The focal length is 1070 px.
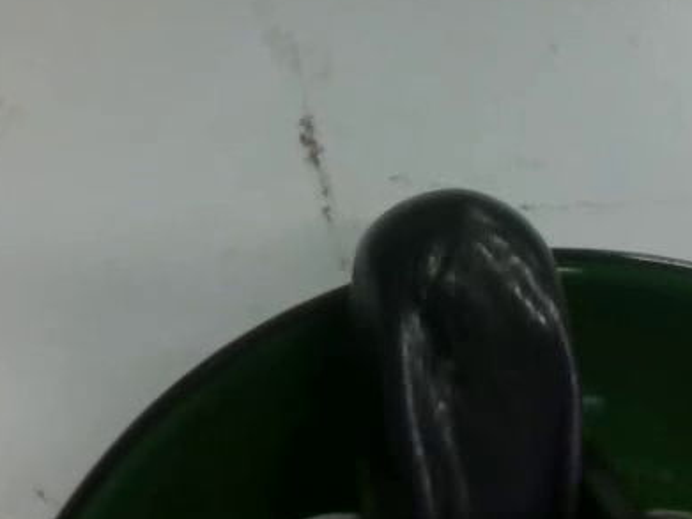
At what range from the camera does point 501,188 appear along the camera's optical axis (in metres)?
0.284

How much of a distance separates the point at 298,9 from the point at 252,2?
0.014m

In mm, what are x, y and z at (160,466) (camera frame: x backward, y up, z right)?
(-218, -43, -38)

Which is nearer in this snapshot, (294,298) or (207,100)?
(294,298)

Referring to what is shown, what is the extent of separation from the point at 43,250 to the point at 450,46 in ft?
0.426

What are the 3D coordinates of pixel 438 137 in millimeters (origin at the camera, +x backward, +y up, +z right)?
(-295, 34, 25)

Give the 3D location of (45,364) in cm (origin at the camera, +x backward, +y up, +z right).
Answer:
(-25.4, -2.5, -7.2)

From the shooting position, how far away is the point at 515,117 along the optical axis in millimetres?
298

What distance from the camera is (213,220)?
0.279 meters

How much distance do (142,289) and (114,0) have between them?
0.351 feet

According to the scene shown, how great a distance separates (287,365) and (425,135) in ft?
0.307

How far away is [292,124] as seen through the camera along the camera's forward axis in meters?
0.298

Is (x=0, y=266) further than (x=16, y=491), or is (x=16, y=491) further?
(x=0, y=266)

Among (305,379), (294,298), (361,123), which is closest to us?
(305,379)

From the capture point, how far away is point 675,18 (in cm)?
32.0

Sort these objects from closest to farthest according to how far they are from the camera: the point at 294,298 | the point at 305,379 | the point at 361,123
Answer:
the point at 305,379 → the point at 294,298 → the point at 361,123

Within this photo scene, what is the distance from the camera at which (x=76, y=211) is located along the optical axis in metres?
0.281

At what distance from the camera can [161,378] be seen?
0.826ft

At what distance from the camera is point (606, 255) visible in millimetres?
246

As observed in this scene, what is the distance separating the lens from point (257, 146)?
0.293 meters

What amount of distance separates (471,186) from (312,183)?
4.2cm

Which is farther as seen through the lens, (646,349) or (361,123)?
(361,123)

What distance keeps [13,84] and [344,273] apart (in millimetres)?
116
